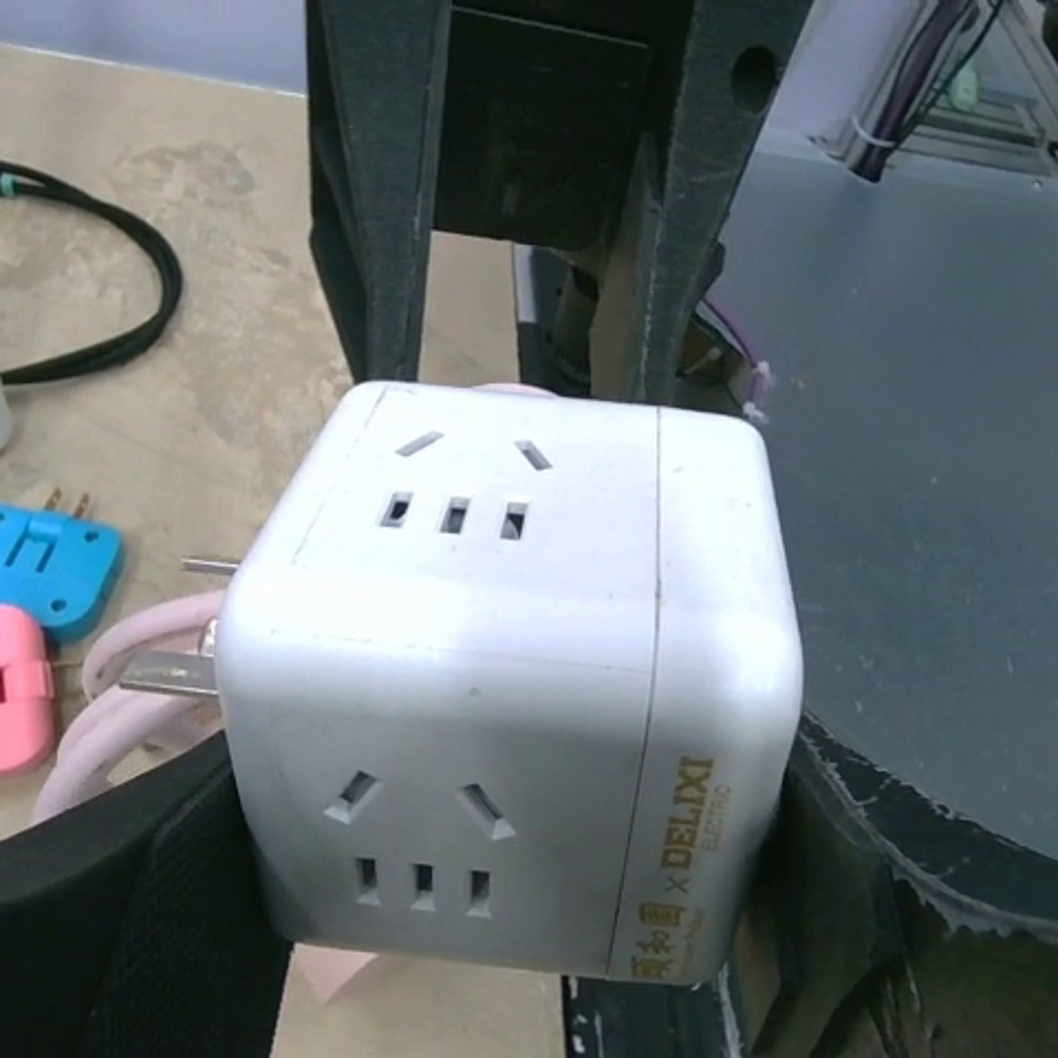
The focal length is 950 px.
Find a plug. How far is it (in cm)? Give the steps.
Pixel: (508, 651)
Edge pixels: (214, 652), (799, 709)
Span in the image = √((799 − 214)² + (709 − 652)²) = 588 px
True span ≈ 5.5 cm
Depth = focal length × true span / span in the image = 950 × 5.5 / 588 = 8.9 cm
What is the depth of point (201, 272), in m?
0.54
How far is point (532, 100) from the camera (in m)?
0.17
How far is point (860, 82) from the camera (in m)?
0.75
